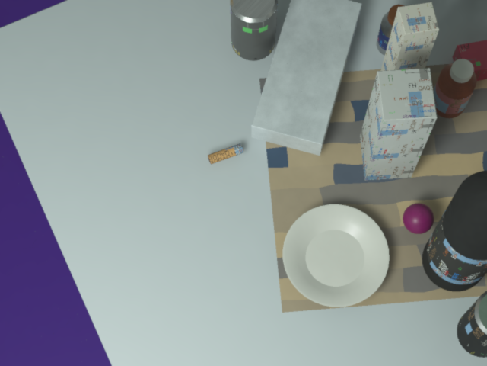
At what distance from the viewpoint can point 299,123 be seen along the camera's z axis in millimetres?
1414

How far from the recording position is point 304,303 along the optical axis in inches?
53.90

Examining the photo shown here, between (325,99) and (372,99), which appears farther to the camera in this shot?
(325,99)

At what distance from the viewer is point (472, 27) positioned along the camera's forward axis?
1.515 metres

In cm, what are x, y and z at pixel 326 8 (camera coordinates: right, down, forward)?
(12.2, -25.6, 147.8)

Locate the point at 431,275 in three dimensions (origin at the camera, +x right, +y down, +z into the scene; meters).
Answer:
(0.254, 0.125, 1.366)

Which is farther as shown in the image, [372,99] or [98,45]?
[98,45]

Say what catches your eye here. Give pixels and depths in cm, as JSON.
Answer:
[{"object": "box", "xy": [306, 74], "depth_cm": 144.1}]

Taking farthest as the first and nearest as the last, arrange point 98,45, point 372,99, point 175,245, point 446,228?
point 98,45, point 175,245, point 372,99, point 446,228

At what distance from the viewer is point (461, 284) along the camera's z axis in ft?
4.393

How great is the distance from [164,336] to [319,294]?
8.48 inches

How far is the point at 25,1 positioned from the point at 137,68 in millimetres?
1151

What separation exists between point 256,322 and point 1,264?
1.099 m

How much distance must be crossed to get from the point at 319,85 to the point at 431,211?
23.9 cm

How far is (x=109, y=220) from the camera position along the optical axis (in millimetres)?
1411

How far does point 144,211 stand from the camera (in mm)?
1416

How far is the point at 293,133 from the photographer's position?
1409mm

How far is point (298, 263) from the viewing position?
1.378m
